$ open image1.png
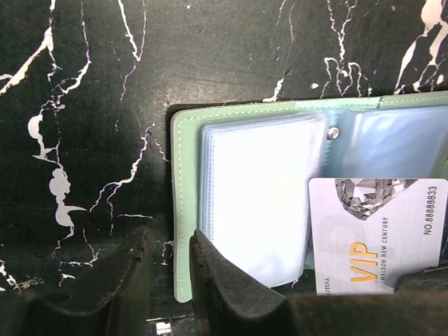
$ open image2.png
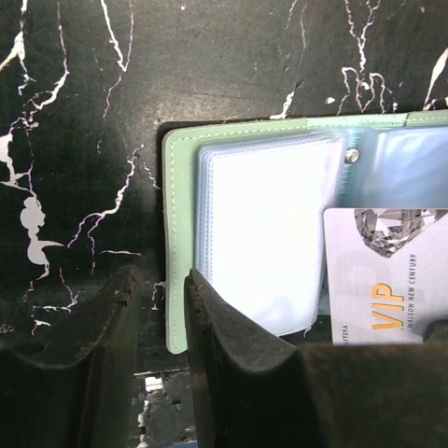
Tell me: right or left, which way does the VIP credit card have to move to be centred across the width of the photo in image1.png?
left
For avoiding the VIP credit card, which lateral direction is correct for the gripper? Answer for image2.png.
left
